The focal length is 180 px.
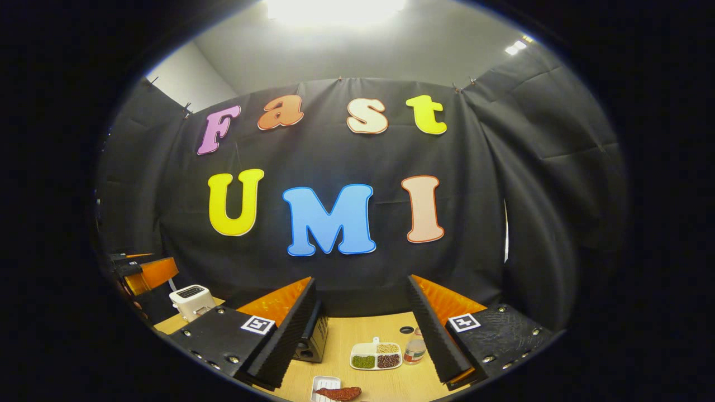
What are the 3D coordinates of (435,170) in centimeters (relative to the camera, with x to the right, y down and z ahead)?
(34.3, -17.5, 73.4)

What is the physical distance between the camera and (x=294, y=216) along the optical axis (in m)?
0.676

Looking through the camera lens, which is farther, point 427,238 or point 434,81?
point 434,81

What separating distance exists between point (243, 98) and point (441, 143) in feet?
3.604

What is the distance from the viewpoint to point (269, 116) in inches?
26.93

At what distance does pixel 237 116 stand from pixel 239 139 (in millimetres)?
179

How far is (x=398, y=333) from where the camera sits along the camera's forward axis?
0.493m

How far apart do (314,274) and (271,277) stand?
196mm

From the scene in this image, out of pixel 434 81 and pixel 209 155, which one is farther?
pixel 434 81

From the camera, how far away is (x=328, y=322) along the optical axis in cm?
59.8

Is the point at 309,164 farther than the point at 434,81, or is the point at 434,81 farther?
the point at 434,81

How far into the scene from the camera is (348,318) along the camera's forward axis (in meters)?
0.632

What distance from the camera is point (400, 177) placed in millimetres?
723

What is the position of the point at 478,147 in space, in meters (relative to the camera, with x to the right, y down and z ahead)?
(0.608, -0.331, 0.716)

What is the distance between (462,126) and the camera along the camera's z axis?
754 millimetres

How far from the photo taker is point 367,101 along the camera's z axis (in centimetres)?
74.7

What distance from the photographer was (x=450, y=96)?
79.3 centimetres

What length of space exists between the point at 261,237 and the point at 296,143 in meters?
0.475

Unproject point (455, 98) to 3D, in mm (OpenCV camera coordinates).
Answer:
(593, -736, 788)

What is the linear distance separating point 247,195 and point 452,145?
97.8cm

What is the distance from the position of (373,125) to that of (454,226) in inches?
24.74
